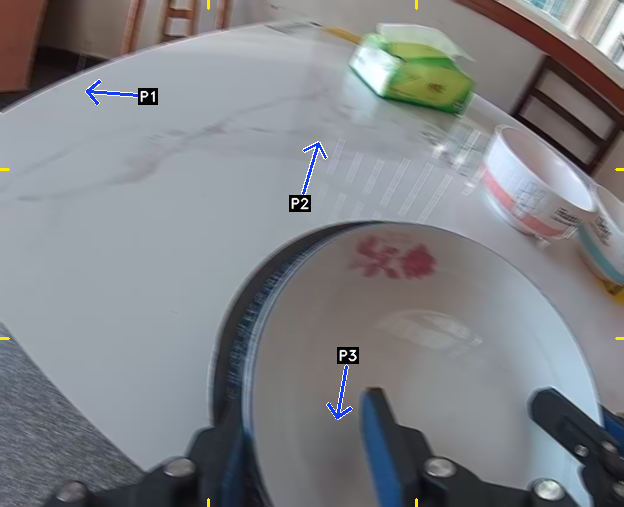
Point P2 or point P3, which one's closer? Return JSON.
{"result": "point P3"}
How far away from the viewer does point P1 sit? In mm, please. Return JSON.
{"result_mm": 284}
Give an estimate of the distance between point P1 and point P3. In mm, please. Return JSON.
{"result_mm": 352}
